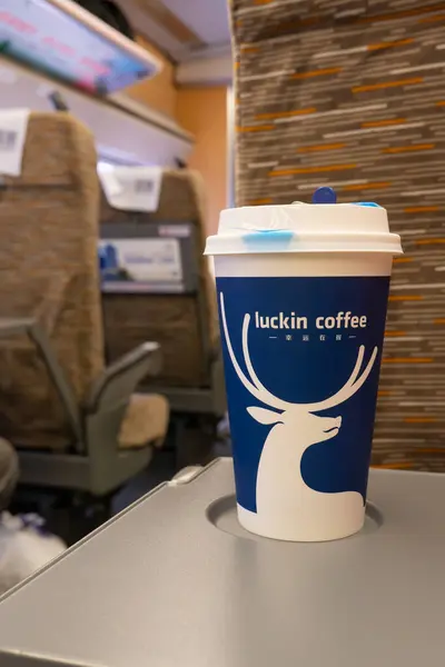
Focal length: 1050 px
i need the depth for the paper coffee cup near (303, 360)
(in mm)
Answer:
488 millimetres
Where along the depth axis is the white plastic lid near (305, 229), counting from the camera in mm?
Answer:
486 millimetres
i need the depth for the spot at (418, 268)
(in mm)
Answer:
570 millimetres
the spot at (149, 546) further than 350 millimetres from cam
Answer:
yes
